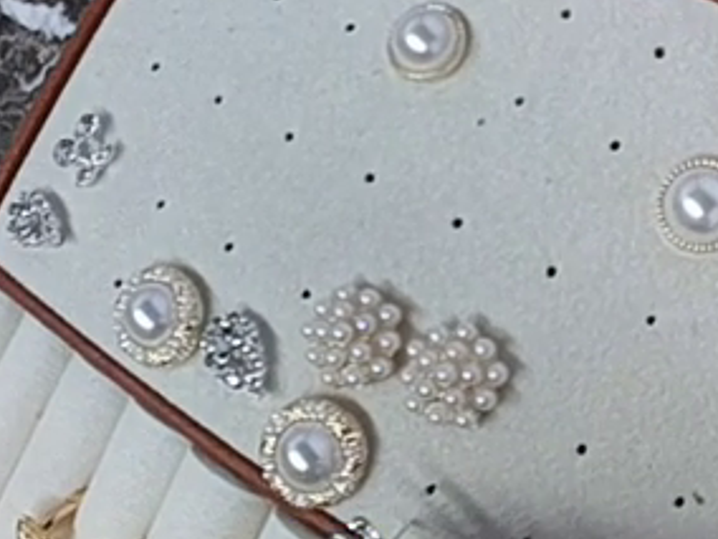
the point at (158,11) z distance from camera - 13.9 centimeters
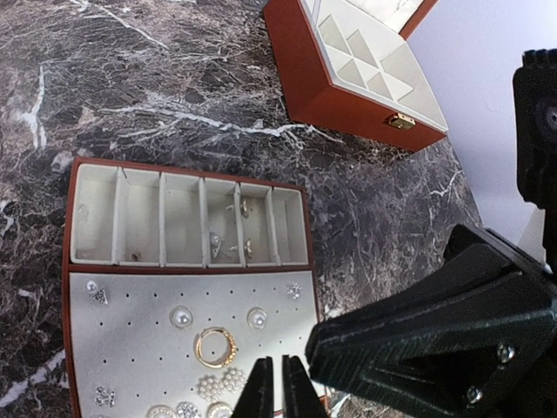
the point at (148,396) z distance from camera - 12.1 centimeters
